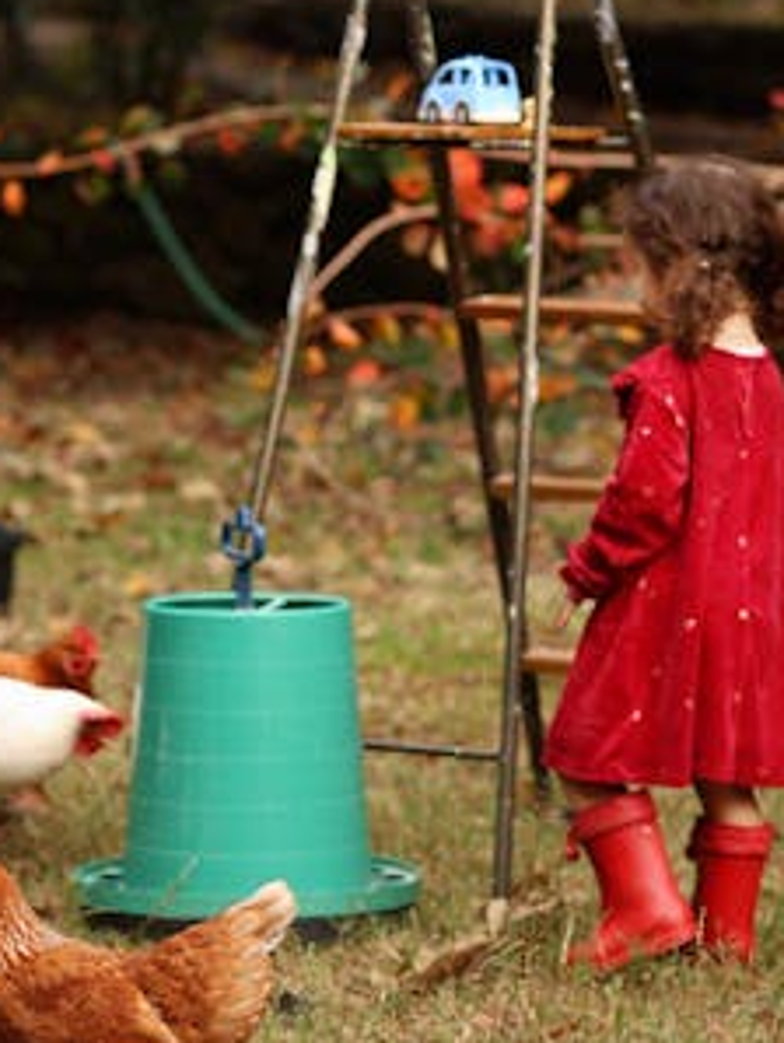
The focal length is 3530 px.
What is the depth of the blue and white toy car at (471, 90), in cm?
614.1
